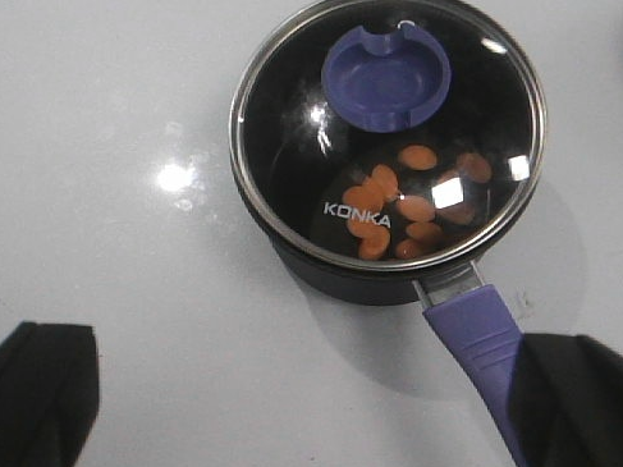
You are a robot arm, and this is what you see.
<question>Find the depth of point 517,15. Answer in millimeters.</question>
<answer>Approximately 475mm.</answer>
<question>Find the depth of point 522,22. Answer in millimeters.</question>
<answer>Approximately 473mm.</answer>
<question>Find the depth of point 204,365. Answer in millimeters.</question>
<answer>Approximately 401mm.</answer>
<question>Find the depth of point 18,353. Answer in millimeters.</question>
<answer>Approximately 95mm.</answer>
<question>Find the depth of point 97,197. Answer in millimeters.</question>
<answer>Approximately 449mm.</answer>
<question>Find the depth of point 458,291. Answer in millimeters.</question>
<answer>Approximately 323mm.</answer>
